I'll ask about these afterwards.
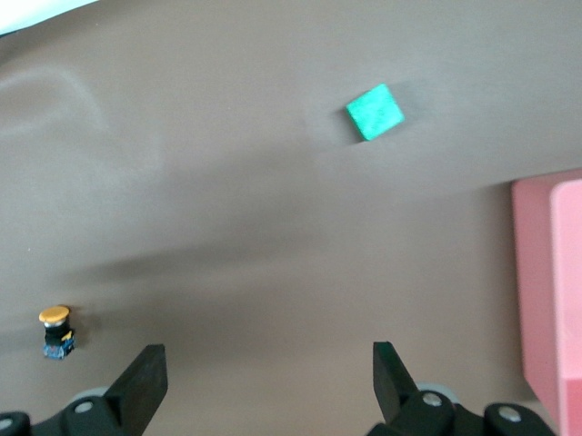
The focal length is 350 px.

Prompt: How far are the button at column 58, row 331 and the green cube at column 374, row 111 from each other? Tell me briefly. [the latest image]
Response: I get 56.6 cm.

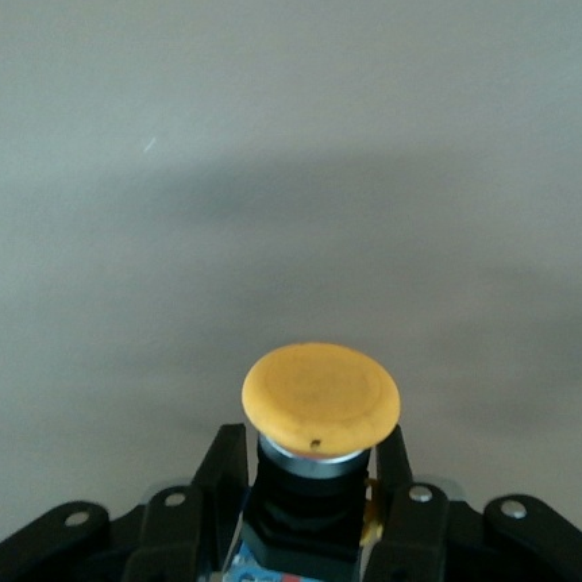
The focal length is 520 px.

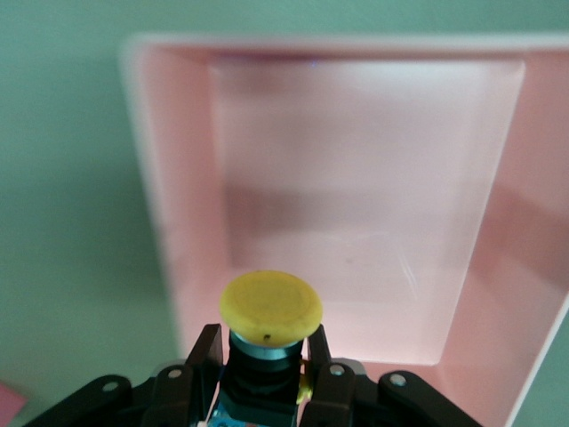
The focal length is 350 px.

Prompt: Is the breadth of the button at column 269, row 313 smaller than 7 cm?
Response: yes

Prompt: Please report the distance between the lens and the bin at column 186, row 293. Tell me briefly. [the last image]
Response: Around 23.5 cm.

